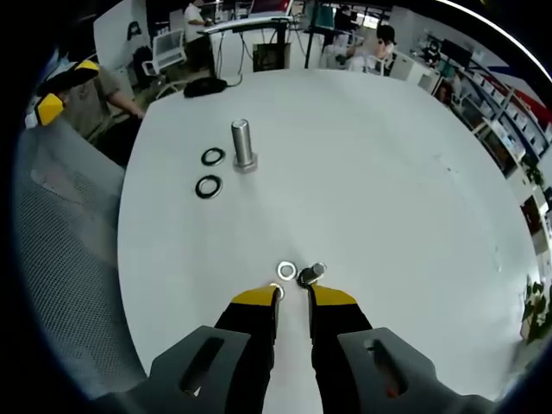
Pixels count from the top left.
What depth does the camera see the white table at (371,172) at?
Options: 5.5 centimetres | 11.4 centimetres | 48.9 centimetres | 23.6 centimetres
23.6 centimetres
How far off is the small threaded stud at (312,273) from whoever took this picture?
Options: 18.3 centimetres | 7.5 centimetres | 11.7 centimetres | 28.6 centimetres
11.7 centimetres
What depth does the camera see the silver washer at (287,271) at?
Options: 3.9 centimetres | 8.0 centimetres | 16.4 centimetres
16.4 centimetres
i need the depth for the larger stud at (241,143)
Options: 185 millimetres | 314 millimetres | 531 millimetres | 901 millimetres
185 millimetres
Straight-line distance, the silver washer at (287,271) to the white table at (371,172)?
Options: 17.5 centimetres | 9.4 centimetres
17.5 centimetres
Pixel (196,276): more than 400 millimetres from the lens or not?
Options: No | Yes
No
